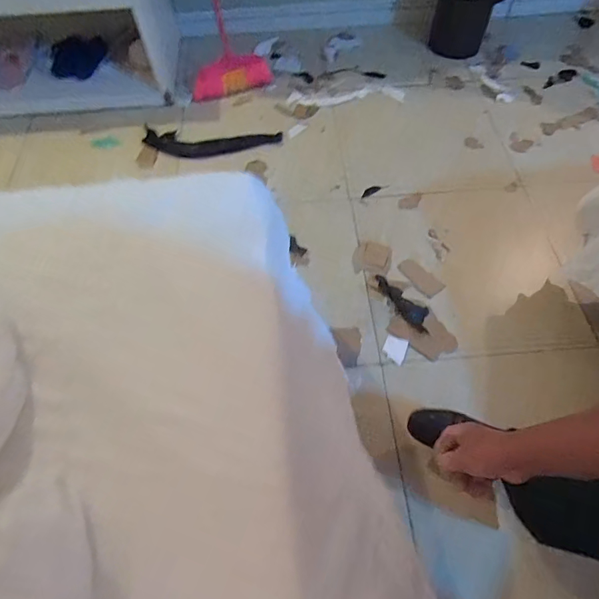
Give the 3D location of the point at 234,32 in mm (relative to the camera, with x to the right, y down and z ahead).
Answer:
(-268, -1104, 1738)

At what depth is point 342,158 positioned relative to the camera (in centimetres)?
148.2

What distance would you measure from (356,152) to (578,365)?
0.964 meters

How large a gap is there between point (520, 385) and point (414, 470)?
387 mm

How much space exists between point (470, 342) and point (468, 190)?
58.3 cm

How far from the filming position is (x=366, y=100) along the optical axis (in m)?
1.622

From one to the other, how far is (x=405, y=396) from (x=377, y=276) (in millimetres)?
365

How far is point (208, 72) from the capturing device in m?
1.638

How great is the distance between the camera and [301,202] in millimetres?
1406

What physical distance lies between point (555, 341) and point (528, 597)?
0.646m

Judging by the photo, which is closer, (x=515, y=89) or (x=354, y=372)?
(x=354, y=372)

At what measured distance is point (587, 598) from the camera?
885 mm

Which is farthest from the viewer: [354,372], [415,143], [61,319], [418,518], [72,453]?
[415,143]

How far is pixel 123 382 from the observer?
22.97 inches

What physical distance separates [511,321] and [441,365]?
0.273 m

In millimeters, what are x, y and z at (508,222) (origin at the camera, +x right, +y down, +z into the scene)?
(689, -253, 1384)

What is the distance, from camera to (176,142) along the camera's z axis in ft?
5.042

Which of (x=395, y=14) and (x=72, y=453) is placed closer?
(x=72, y=453)

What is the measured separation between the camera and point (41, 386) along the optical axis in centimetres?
57.8

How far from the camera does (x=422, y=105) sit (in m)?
1.614

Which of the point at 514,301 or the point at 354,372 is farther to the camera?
the point at 514,301

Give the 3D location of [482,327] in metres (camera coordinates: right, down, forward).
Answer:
(0.532, 0.080, 1.220)

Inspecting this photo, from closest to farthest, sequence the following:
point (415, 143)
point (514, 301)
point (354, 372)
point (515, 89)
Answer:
point (354, 372) < point (514, 301) < point (415, 143) < point (515, 89)
